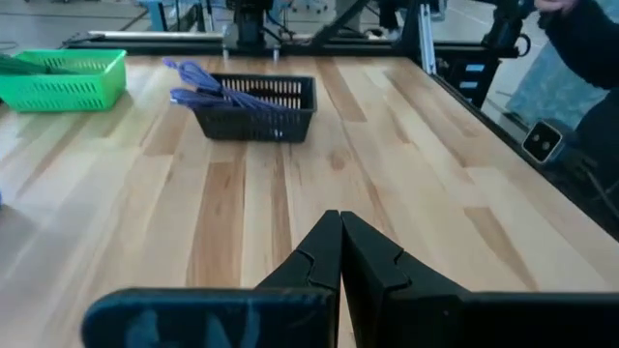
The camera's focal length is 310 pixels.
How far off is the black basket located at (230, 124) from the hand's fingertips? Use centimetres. 31.7
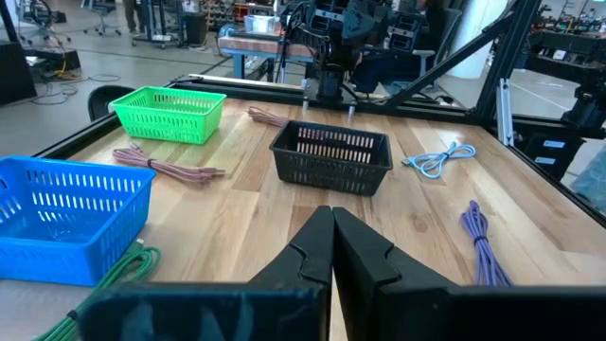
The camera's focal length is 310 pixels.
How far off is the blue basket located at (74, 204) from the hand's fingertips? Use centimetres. 34.1
